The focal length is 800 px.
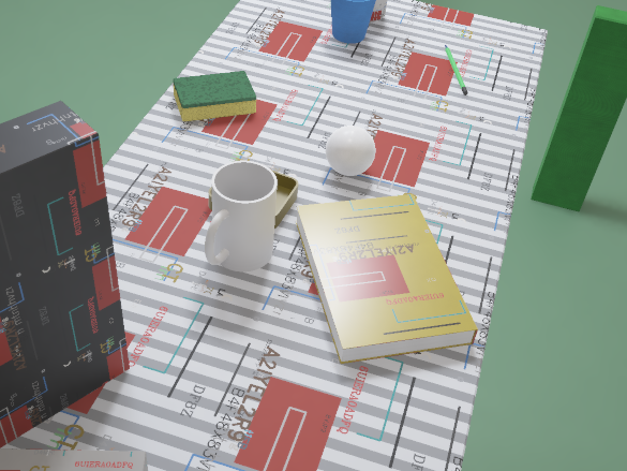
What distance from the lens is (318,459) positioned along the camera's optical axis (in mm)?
777

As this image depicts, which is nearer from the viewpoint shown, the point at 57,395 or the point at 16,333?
the point at 16,333

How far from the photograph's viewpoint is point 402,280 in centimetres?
91.9

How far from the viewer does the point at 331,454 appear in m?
0.782

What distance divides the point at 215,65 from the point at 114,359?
1.941ft

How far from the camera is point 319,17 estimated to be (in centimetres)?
138.3

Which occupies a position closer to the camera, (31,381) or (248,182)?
(31,381)

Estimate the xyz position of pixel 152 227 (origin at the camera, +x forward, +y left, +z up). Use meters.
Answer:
(0.985, 0.196, 0.009)

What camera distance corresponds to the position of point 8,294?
653 millimetres

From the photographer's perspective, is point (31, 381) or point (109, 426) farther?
point (109, 426)

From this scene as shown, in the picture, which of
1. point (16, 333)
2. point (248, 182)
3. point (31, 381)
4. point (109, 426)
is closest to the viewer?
point (16, 333)

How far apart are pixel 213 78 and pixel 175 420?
0.557 meters

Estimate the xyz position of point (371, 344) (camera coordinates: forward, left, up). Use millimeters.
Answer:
(849, -61, -115)

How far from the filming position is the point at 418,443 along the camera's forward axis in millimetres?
798

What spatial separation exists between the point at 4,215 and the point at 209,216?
0.416 m

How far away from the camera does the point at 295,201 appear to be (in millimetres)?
1041

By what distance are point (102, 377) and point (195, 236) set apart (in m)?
0.232

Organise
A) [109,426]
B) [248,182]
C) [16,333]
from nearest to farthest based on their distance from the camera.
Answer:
[16,333] → [109,426] → [248,182]

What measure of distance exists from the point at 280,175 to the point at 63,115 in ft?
1.431

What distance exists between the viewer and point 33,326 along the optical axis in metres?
0.696

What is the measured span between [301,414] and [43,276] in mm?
294

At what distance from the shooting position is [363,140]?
1044 millimetres

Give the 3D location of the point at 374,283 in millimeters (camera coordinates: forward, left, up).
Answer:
(912, -69, -55)
